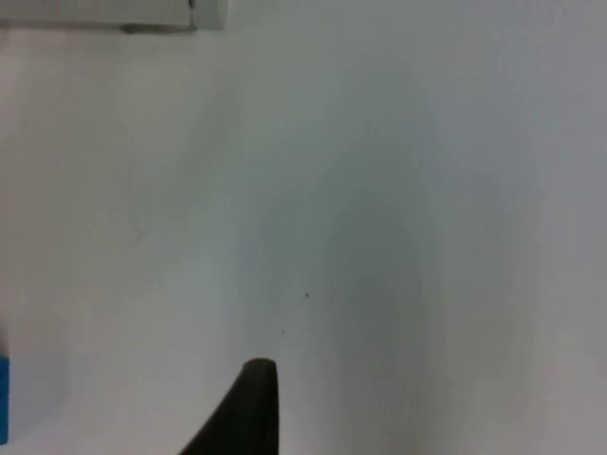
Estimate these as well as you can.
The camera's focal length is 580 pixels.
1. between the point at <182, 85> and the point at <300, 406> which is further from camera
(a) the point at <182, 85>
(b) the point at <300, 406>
(a)
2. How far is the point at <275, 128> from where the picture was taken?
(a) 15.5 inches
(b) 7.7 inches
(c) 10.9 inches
(a)
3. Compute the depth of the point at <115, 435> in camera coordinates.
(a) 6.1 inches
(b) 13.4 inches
(b)
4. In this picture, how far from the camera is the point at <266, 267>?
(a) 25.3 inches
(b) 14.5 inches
(b)
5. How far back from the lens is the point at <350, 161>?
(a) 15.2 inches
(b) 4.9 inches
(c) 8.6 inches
(a)
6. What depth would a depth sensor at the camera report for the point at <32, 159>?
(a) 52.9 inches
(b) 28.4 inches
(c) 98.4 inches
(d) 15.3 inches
(d)
